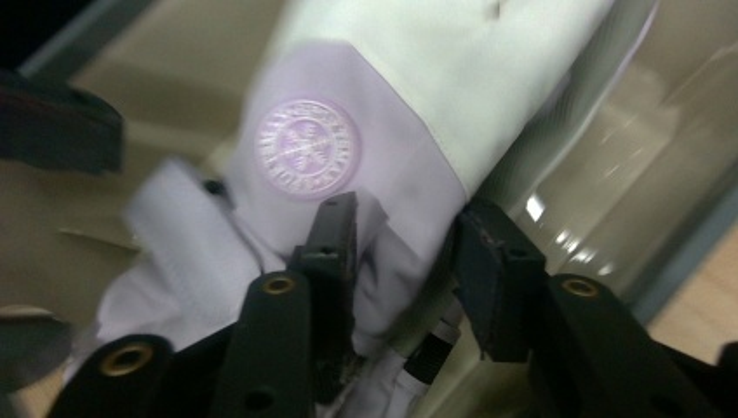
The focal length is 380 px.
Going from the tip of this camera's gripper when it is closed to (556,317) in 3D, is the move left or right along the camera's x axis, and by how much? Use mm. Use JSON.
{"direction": "right", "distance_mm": 22}

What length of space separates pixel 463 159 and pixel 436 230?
2.4 centimetres

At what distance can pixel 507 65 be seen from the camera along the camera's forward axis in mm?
102

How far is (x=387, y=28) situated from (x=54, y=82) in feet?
0.413

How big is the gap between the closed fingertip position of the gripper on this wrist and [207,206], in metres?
0.060

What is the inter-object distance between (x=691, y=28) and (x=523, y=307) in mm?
155

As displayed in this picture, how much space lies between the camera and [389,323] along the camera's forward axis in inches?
3.87

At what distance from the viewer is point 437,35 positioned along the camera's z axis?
0.355 ft

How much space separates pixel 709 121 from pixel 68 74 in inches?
10.35

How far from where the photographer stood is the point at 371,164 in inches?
4.35

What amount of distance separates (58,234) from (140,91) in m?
0.073

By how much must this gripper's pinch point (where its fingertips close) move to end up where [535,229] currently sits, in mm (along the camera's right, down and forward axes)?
(65, 3, 55)

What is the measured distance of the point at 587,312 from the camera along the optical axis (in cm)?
6.0

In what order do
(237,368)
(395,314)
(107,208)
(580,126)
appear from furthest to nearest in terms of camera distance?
(107,208)
(580,126)
(395,314)
(237,368)

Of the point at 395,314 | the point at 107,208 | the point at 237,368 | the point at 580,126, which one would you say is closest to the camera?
the point at 237,368

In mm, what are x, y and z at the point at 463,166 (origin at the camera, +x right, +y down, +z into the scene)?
(25, -11, 99)

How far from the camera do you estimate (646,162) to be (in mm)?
167

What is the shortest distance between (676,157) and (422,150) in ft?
0.450

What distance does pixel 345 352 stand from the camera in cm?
7.6

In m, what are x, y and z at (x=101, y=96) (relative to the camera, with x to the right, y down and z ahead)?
(-0.109, -0.046, 0.154)

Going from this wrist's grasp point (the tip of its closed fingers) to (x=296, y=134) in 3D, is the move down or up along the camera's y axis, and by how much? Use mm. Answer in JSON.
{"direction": "up", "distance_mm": 28}

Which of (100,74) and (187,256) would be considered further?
(100,74)

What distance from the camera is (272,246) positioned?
0.105 m

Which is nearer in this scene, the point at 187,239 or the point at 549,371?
the point at 549,371

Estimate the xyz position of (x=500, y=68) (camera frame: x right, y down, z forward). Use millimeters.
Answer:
(36, -38, 103)

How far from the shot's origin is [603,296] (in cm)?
6.4
